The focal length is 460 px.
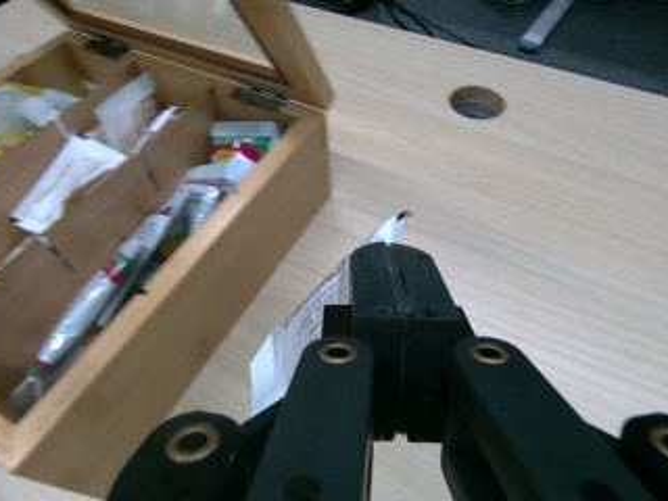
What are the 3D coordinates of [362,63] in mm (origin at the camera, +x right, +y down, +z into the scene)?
(28, -183, 442)

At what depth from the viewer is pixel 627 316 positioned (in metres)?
0.272

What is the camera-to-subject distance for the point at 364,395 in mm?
63

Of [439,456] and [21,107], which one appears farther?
[21,107]

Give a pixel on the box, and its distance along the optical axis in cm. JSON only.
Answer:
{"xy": [165, 314], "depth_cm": 21.2}

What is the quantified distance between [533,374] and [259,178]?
0.665 feet

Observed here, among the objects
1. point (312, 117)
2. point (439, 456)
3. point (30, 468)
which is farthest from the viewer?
point (312, 117)

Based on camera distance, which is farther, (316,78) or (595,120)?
(595,120)

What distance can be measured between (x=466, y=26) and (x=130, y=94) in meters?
1.674

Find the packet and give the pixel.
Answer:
(309, 322)

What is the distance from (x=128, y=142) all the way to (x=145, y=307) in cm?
16.9

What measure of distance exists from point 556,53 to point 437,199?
5.155 feet

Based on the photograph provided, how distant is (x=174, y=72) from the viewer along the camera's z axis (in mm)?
311

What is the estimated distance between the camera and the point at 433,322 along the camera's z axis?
78 mm

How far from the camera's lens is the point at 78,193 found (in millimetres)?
269

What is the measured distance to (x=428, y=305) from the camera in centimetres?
8.3

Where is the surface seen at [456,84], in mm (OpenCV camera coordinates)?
(114, -154, 418)

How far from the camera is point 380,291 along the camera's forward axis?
8.9cm

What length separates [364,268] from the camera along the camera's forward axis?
10.2cm
